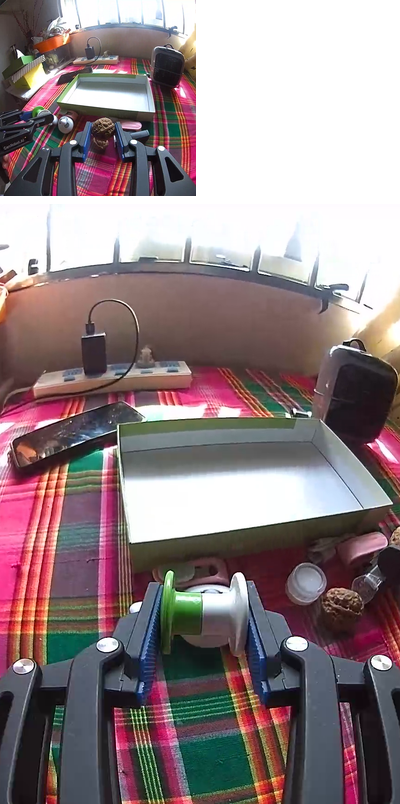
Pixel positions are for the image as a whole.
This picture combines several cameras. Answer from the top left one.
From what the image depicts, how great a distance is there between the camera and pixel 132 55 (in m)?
0.511

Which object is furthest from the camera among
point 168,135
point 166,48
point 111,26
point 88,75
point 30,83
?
point 111,26

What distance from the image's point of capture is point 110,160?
0.460 feet

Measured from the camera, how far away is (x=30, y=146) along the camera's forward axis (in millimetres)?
173

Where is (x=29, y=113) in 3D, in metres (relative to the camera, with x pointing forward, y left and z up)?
(0.144, 0.136, -0.030)

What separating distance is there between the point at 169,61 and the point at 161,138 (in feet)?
0.717

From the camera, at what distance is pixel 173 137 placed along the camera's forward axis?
13.8 cm

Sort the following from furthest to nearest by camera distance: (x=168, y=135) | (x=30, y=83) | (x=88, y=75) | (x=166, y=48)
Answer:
(x=30, y=83), (x=88, y=75), (x=166, y=48), (x=168, y=135)

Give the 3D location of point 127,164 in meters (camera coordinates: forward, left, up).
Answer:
(0.128, -0.051, -0.118)

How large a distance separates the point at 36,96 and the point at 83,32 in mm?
510

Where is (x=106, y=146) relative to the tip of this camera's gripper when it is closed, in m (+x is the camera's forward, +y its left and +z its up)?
(0.022, -0.008, -0.046)

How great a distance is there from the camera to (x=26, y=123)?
0.337 ft

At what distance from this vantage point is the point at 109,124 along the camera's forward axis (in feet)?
0.347

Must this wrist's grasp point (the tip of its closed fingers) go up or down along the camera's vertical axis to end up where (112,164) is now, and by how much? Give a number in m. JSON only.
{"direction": "down", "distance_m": 0.078}

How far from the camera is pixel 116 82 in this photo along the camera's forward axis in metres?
0.306

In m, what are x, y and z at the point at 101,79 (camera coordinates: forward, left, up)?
(0.316, -0.012, 0.064)

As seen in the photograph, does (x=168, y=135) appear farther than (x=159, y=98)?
No

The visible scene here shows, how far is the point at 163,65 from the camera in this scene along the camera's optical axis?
221 mm

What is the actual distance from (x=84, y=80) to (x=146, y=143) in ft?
0.925

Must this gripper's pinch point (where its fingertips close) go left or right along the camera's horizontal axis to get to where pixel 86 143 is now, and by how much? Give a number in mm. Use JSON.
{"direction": "left", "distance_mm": 18}

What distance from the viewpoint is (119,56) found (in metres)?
0.551

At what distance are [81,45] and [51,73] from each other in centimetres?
29.9

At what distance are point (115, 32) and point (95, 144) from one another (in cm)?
58.3

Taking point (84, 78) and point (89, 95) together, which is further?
point (84, 78)

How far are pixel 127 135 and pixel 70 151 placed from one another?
0.057 meters

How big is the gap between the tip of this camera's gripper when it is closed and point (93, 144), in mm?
69

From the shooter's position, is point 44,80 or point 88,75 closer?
point 88,75
